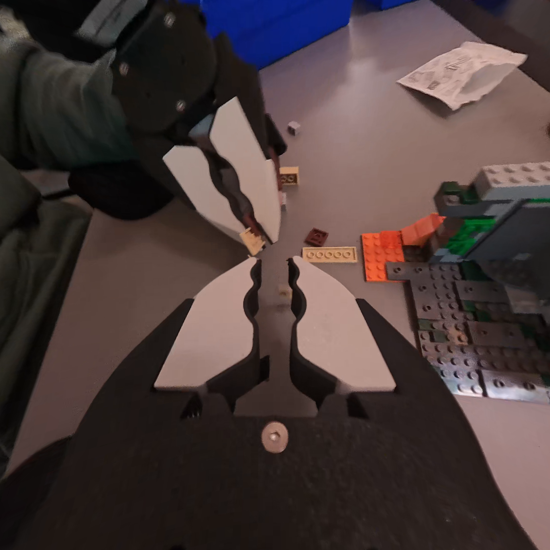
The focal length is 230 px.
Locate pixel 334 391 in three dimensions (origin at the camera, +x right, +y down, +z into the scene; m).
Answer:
(0.017, 0.033, 0.065)

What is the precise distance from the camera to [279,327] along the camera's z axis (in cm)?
18.9

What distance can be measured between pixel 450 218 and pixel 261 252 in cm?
15.0

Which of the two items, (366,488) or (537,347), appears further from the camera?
(537,347)

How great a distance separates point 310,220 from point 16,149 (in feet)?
1.203

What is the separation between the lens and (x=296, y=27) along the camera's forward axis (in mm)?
373

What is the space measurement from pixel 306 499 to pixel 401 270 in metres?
0.182

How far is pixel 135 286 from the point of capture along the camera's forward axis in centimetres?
22.7

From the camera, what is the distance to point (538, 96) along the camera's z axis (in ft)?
0.871

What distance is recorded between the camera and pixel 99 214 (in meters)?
0.283

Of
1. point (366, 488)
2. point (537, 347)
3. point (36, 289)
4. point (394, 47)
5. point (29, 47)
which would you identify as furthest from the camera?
point (394, 47)

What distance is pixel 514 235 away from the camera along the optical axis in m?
0.153

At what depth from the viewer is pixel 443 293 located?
0.179 metres

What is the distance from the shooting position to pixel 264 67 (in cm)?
39.3

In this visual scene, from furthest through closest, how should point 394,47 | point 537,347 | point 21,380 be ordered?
point 394,47
point 21,380
point 537,347

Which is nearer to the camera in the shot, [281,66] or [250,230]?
[250,230]

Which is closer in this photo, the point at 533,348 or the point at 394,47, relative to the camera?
the point at 533,348

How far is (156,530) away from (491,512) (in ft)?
0.196

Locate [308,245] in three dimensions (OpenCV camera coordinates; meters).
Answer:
(0.032, -0.028, 0.220)

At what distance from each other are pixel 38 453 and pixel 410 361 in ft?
0.797

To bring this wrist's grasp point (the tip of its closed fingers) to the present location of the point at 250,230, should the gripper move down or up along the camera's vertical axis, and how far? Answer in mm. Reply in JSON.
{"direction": "up", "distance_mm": 22}

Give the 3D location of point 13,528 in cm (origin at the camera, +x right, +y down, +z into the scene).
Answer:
(-15.4, 15.0, 13.6)

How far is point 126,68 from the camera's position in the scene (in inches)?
5.67

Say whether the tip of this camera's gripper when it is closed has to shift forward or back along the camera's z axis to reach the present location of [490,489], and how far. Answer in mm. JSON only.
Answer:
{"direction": "back", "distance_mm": 99}

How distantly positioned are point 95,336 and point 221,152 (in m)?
0.194

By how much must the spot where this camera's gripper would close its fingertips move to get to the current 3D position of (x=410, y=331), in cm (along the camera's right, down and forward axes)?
(10.2, 5.1, 2.9)

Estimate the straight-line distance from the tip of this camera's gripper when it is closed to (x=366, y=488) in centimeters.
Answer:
11.4
